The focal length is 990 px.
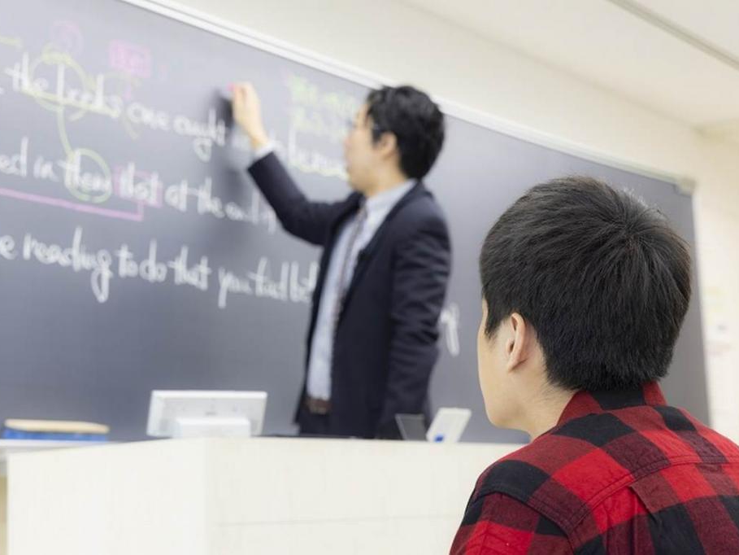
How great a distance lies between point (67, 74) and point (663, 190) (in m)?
2.33

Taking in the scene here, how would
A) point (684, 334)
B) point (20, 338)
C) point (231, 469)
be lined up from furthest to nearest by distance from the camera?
1. point (684, 334)
2. point (20, 338)
3. point (231, 469)

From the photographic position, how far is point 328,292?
8.11 ft

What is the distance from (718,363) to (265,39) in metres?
2.81

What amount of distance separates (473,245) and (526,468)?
7.81ft

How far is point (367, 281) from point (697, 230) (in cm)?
235

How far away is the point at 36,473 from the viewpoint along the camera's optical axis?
1.76 metres

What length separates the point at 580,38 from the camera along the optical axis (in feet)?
12.0

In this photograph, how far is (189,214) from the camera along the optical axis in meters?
2.41

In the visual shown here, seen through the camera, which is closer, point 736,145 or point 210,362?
point 210,362

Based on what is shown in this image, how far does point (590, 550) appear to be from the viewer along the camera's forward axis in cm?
79

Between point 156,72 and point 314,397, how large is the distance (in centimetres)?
87

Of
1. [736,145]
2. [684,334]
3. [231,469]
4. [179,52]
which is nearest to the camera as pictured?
[231,469]

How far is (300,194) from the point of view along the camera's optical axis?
261 cm

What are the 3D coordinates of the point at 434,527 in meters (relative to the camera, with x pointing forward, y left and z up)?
(1.72, -0.11, -0.43)

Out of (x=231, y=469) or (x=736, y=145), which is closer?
(x=231, y=469)

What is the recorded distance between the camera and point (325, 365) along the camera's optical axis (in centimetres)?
243

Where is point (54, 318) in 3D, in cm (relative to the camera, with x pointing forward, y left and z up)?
(213, 67, -9)

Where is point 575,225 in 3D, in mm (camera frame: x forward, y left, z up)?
(949, -197, 50)

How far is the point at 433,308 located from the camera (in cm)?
231

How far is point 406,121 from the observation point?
8.12ft

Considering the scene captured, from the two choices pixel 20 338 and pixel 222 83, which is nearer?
pixel 20 338

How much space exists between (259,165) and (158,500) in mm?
1244
